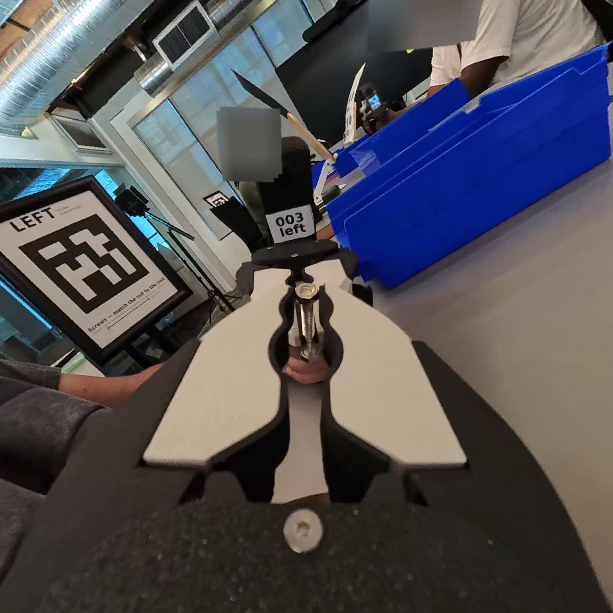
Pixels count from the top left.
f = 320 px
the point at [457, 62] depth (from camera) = 1.211 m
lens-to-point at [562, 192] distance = 0.334 m
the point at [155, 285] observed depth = 0.688 m
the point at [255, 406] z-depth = 0.074 m
